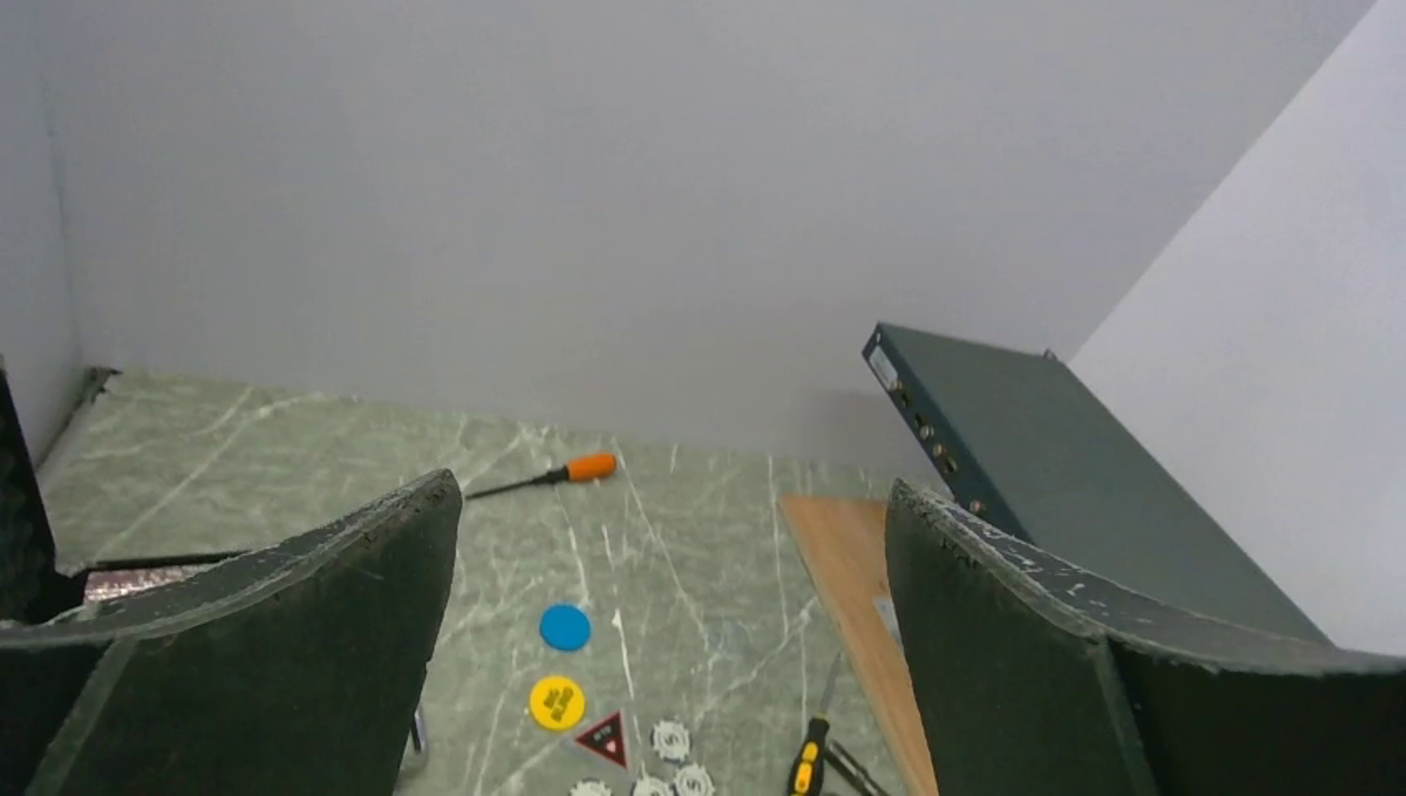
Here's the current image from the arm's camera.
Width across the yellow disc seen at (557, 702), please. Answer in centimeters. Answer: 5.0 centimeters
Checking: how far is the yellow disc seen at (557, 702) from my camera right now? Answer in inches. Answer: 25.2 inches
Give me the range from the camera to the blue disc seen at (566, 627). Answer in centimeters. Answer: 70.2 centimeters
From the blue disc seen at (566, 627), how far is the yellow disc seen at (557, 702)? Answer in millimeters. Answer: 78 millimeters
